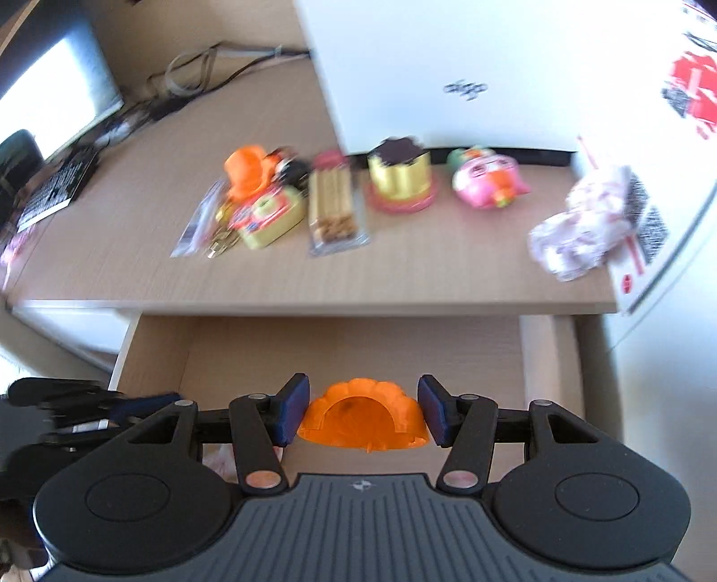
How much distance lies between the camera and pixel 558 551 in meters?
0.04

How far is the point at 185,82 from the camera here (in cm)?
52.8

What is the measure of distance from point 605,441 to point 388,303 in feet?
0.60

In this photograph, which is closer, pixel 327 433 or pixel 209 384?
pixel 327 433

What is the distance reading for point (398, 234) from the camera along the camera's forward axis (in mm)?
262

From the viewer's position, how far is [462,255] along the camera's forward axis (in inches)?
9.28

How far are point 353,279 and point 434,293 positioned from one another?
0.06m

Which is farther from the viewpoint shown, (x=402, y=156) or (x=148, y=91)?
(x=148, y=91)

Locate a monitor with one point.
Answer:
[58, 93]

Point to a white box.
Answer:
(448, 67)

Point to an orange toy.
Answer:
(246,172)

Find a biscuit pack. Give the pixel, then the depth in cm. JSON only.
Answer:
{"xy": [334, 201], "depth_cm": 26.6}

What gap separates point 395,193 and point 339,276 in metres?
0.08

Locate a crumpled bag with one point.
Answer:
[578,233]

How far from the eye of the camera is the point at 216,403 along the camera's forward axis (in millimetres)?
376

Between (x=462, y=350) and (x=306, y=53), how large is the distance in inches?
23.03

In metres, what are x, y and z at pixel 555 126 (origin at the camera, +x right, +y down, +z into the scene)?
(0.161, -0.152, 0.213)

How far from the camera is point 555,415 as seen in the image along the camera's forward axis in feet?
0.26

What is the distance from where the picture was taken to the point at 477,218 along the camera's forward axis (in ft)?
0.82

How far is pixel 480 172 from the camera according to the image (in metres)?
0.23

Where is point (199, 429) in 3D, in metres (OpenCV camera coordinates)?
(-0.043, 0.032, 0.082)

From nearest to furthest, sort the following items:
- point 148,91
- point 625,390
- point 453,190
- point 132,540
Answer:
point 132,540 → point 625,390 → point 453,190 → point 148,91

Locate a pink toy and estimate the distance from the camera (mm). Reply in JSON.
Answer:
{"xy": [485, 183], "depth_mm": 224}
